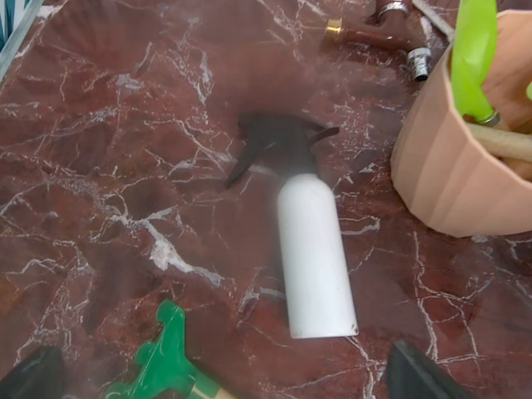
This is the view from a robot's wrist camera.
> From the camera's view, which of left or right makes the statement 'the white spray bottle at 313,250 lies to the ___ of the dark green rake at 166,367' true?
right
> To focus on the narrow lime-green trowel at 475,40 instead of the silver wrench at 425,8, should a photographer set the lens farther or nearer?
nearer
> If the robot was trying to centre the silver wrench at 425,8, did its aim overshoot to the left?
yes
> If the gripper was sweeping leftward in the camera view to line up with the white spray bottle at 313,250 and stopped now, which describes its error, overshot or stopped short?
overshot
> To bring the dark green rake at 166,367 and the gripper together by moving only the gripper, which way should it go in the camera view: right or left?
left
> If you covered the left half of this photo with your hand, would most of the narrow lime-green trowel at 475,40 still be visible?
yes
